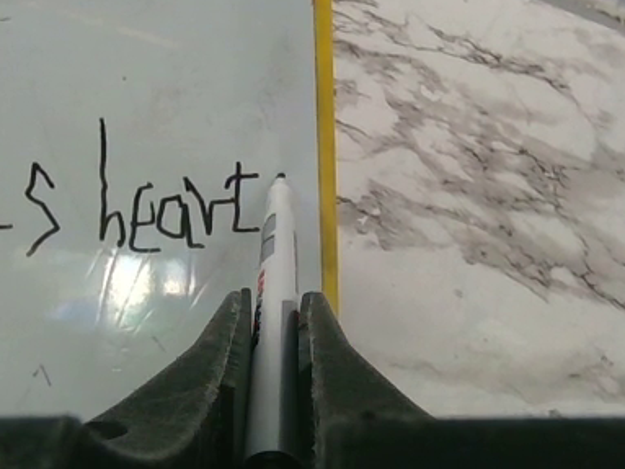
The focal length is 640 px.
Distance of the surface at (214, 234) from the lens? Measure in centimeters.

around 22.3 cm

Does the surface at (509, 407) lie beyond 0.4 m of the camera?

no

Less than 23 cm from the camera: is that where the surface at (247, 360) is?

yes

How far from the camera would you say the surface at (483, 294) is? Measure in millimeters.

around 334 mm

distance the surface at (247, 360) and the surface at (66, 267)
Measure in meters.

around 0.135 m

